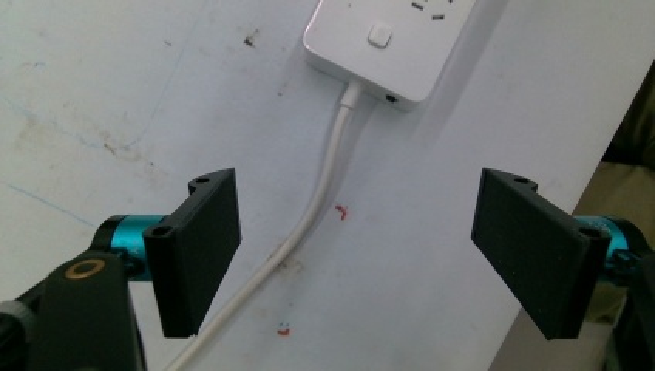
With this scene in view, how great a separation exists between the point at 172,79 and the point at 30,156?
118 mm

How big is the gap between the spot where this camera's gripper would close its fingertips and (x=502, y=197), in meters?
0.043

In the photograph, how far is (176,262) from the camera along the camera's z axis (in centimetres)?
7.0

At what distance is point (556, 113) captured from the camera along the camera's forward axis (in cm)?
23.3

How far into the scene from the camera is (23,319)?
0.197 feet

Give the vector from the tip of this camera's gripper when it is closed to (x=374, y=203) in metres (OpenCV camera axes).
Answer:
(0.023, 0.010, 0.126)

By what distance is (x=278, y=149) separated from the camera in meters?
0.238

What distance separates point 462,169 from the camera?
0.772ft

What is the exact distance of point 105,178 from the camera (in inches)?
9.48

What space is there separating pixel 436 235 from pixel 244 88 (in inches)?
6.72

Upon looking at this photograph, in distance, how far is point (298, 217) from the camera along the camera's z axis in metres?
0.239

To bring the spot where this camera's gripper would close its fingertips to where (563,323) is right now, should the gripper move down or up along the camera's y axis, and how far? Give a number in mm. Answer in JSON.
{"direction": "down", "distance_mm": 28}

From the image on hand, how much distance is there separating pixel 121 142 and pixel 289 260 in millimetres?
148

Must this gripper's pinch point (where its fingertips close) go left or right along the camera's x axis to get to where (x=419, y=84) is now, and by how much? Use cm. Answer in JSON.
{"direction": "right", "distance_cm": 4.6}

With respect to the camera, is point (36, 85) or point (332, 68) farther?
point (36, 85)

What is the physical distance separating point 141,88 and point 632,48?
1.131ft

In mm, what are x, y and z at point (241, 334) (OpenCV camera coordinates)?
(-62, 108, 242)

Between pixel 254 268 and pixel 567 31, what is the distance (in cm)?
27.5

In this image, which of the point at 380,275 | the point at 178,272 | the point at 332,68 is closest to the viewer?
the point at 178,272

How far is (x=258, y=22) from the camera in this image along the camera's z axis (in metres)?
0.235

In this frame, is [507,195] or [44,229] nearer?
[507,195]

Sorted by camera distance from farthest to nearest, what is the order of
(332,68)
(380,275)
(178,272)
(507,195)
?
(380,275), (332,68), (507,195), (178,272)

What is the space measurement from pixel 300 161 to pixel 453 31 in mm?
128

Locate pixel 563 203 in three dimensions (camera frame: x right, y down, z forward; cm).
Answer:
(16.6, 1.2, 23.5)

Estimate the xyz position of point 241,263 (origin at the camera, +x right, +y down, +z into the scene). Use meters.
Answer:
(-0.062, 0.056, 0.241)

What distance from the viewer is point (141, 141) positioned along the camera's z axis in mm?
240

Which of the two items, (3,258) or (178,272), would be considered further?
(3,258)
